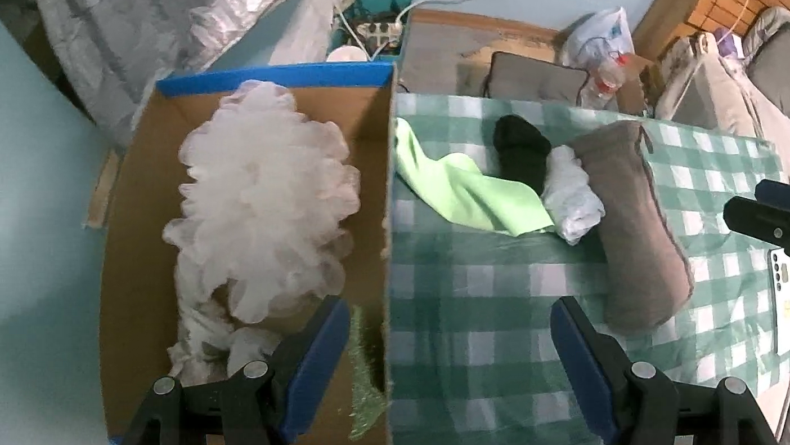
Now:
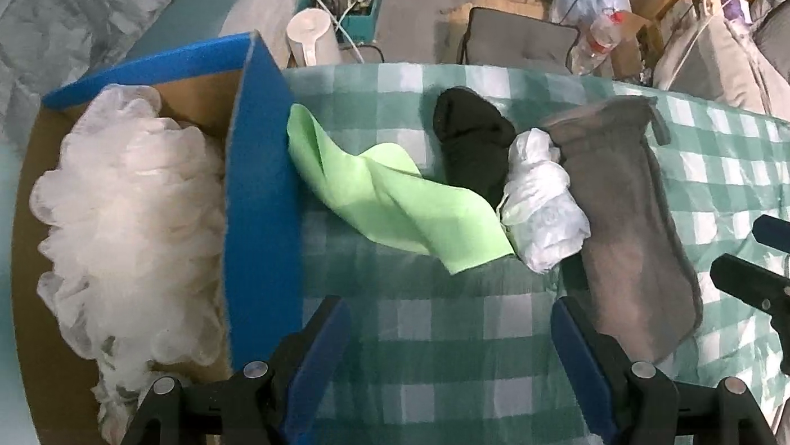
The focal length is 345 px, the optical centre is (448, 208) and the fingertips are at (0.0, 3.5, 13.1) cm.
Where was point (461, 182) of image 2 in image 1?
[515, 178]
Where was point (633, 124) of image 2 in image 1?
[632, 140]
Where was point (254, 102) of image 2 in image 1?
[391, 111]
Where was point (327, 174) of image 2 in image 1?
[420, 170]
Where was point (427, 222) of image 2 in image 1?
[495, 204]
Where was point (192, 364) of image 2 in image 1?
[314, 298]
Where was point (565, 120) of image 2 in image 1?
[585, 138]
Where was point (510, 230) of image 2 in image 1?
[551, 211]
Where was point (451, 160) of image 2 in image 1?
[506, 166]
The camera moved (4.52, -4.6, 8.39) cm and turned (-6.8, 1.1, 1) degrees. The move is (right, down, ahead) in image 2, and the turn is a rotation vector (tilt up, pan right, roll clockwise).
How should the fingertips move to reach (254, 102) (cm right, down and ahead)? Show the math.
Same point in image 1: (391, 111)
Lens distortion: too large to triangulate
Depth ≈ 13.3 cm
Right of the camera ≈ -8.8 cm
Down from the camera ≈ -4.8 cm
Offset = (right, down, depth) - fingertips = (-8.8, -4.8, 13.3) - (0.0, 3.5, 13.1) = (-8.8, -8.3, 0.2) cm
Between the fingers? no
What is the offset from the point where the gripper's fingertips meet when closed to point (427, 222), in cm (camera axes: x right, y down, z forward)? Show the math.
Same point in image 1: (495, 204)
Lens distortion: small
Corrected for the turn = (495, 204) rotated by (6.8, -1.1, -1) degrees = (488, 162)
Shift in x = 488 - 427 = 61 px
Pixels from centre = 488 - 448 = 40 px
Depth = (focal length · move right - pixels from centre · move ahead) / shift = (345 · 4.52 - 40 · 8.39) / 61 = (1559.4 - 335.6) / 61 = 1223.8 / 61 = 20.1 cm
Right of the camera = (x - centre x) · depth / focal length = (427 - 448) · 20.1 / 345 = -1.2 cm
Down from the camera = (y - centre y) · depth / focal length = (222 - 208) · 20.1 / 345 = 0.8 cm
Offset = (right, down, depth) - fingertips = (-1.2, 0.8, 20.1) - (0.0, 3.5, 13.1) = (-1.2, -2.7, 7.0) cm
Between the fingers? no
